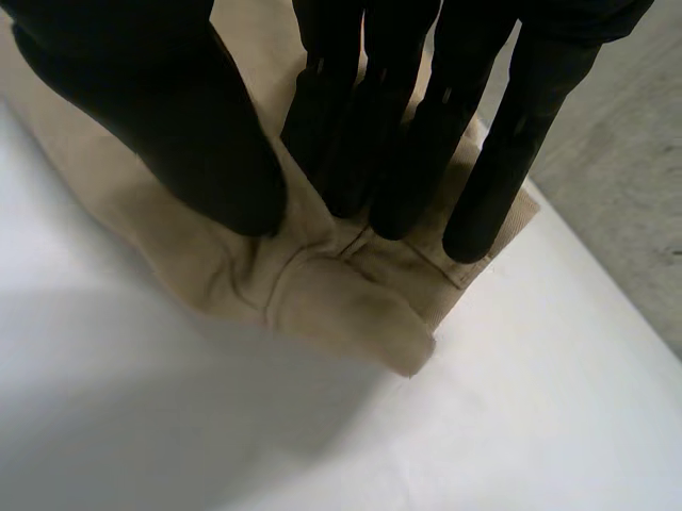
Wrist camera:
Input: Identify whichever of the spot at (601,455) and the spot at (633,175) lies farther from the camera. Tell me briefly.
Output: The farther one is the spot at (633,175).
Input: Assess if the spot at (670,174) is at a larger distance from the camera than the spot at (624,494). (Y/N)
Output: Y
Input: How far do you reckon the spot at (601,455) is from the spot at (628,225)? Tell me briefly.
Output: Estimated: 42.6cm.
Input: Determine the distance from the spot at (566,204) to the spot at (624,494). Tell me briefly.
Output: About 47.4cm.
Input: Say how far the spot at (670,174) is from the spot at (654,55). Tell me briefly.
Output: Roughly 16.1cm in a straight line.
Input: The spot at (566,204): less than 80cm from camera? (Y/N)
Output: Y
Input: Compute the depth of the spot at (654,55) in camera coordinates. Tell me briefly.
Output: It's roughly 55.1cm from the lens.
